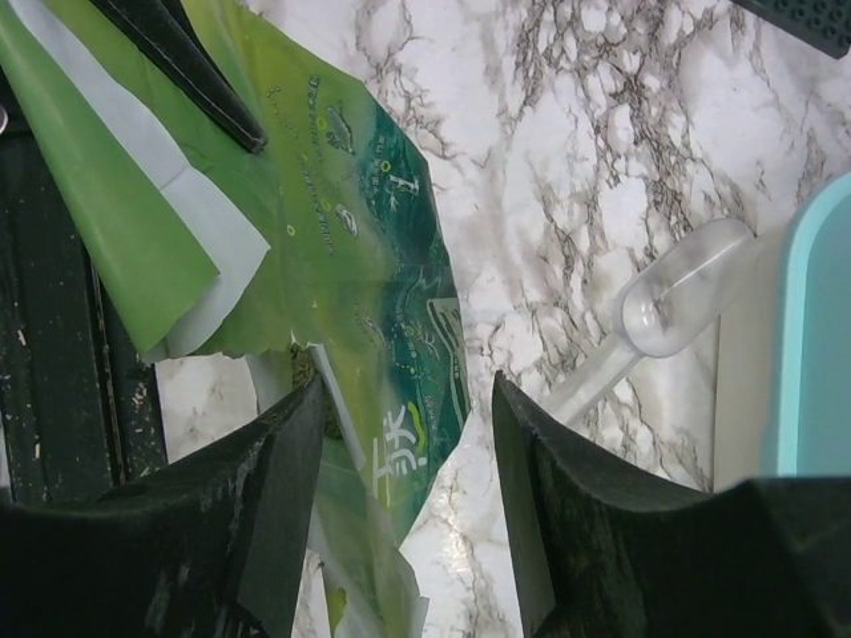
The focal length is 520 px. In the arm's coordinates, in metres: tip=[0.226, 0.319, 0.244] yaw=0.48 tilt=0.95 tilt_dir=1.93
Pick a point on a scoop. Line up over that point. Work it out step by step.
Scoop: pixel (672, 299)
Where the gripper would land: (370, 371)
Offset right in the picture: about 0.233 m
Offset up in the picture: about 0.052 m
Picture right, in the arm's axes = (cos(yaw), sin(yaw)) = (cos(0.48), sin(0.48)) = (0.887, 0.462)
Picture up, in the arm's axes = (-sin(yaw), cos(yaw)) = (-0.462, 0.887)
Move = offset right * picture right + offset up * picture up = 0.233 * (0.887, 0.462) + 0.052 * (-0.462, 0.887) = (0.183, 0.154) m
New position = tip + move = (0.226, 0.319) + (0.183, 0.154) = (0.409, 0.473) m
Distance to move = sqrt(0.183^2 + 0.154^2) = 0.239 m
Lined up already (within 0.02 m)? 0.239 >= 0.02, so no
